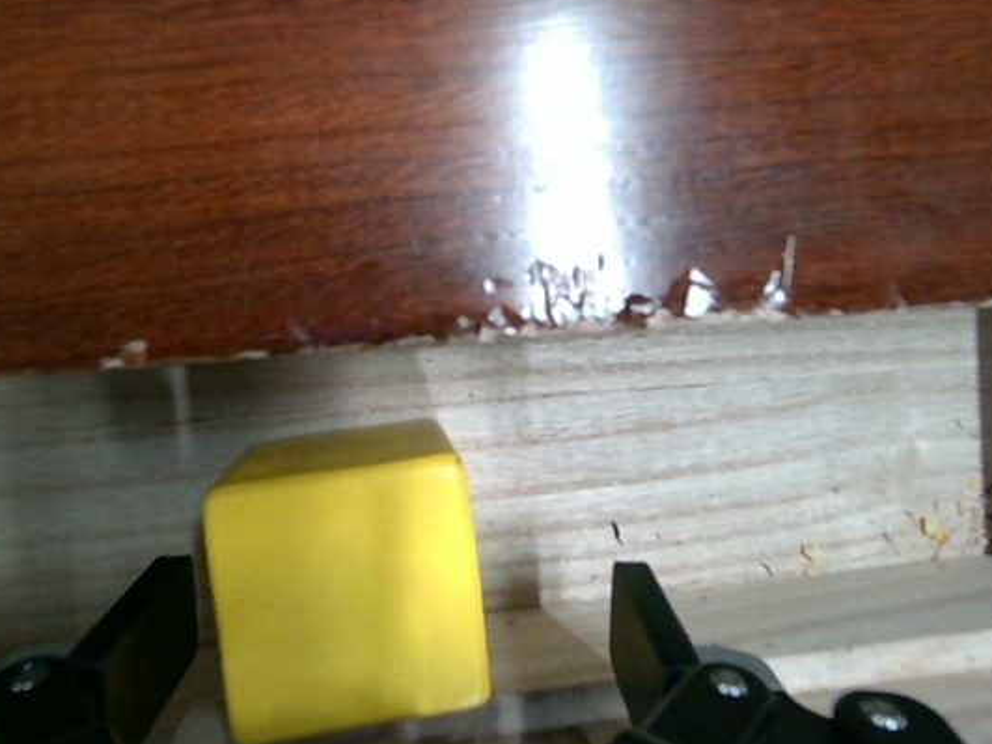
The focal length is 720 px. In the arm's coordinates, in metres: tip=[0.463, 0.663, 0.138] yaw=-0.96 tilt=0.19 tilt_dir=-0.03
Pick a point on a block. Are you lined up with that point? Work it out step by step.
Block: pixel (338, 534)
Where the gripper would land: (410, 580)
Gap right in the image ~ -0.015 m
Gap up in the image ~ 0.017 m
Image right, in the arm's axes = (cos(yaw), sin(yaw)) = (cos(-0.96), sin(-0.96)) = (0.574, -0.819)
Image up, in the arm's axes = (-sin(yaw), cos(yaw)) = (0.819, 0.574)
Move = gap right * image right + gap up * image up = -0.015 * (0.574, -0.819) + 0.017 * (0.819, 0.574) = (0.005, 0.022) m
Goal = tip + move = (0.463, 0.663) + (0.005, 0.022) = (0.468, 0.685) m
Length of the move = sqrt(0.005**2 + 0.022**2) = 0.023 m
Lined up (within 0.02 m)? 0.023 >= 0.02, so no
